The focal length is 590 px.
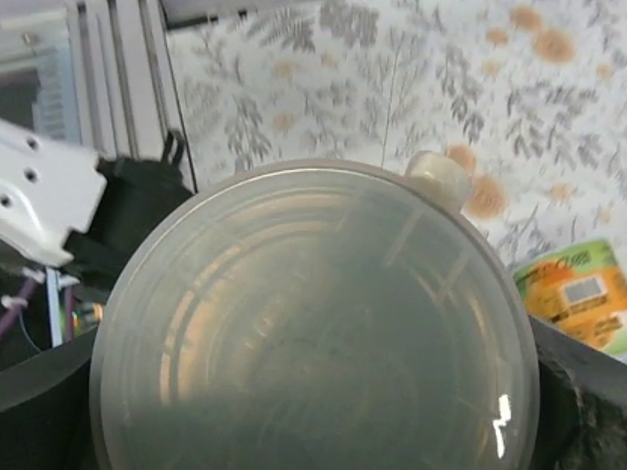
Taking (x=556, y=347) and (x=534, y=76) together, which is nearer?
(x=556, y=347)

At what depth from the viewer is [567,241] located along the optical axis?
48.2 cm

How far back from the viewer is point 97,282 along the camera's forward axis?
34.4 centimetres

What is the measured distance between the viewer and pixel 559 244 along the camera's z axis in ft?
1.58

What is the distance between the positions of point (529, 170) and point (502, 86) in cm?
8.9

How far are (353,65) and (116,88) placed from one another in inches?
8.70

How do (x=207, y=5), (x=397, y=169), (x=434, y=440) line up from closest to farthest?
(x=434, y=440), (x=397, y=169), (x=207, y=5)

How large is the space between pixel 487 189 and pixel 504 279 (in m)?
0.43

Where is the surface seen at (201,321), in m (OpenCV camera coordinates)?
(-0.016, 0.012, 0.086)

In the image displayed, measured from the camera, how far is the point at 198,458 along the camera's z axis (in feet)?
0.27

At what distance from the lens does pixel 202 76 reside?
21.51 inches

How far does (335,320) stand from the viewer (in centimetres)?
8.6

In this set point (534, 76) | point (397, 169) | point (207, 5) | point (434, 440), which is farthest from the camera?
point (207, 5)

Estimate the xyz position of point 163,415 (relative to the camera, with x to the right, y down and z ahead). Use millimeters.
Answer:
(-21, 25, 84)

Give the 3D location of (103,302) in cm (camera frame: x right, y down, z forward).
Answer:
(-12.8, 4.1, 36.2)

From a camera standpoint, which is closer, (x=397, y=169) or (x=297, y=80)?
(x=397, y=169)

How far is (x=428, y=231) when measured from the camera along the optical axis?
0.09 metres

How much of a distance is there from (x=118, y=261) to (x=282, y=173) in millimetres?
265

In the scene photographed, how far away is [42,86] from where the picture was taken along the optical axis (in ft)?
1.82

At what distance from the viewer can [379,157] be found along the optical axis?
512mm

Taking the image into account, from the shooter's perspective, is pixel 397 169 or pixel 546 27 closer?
pixel 397 169

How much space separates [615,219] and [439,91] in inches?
7.44

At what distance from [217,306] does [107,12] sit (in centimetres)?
57.3
